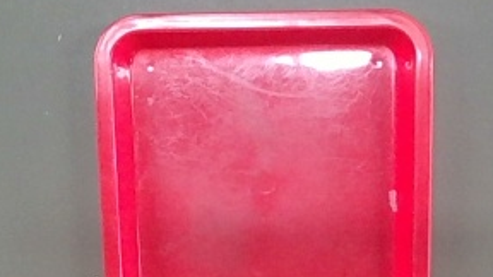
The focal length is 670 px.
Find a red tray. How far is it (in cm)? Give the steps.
Location: (262, 219)
Edge pixels: (103, 219), (430, 212)
Size in pixels = sqrt((430 - 103)^2 + (219 - 212)^2) = 327 px
Physical size ≈ 26.6 cm
Distance = focal length * physical size / size in pixels = 670 * 26.6 / 327 = 54.5 cm
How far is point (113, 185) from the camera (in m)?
0.54
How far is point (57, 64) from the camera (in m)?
0.55
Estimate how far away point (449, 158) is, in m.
0.56
